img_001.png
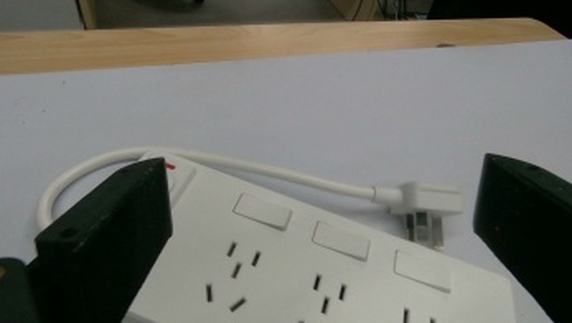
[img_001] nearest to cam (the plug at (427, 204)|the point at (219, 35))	The plug at (427, 204)
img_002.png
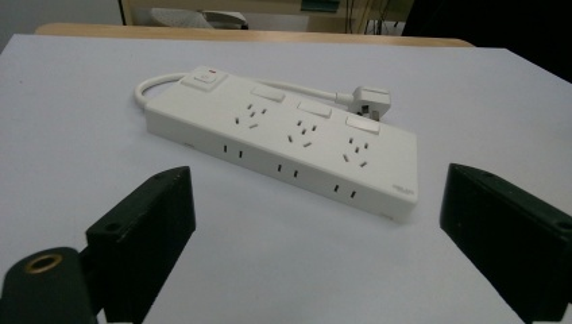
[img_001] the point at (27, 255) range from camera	18.2cm
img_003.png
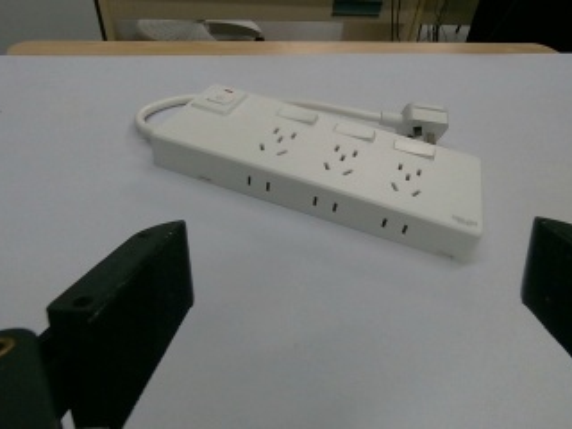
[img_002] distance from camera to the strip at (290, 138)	22.6cm
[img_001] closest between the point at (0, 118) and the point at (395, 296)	The point at (395, 296)
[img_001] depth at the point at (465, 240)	23.6cm
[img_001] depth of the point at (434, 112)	32.5cm
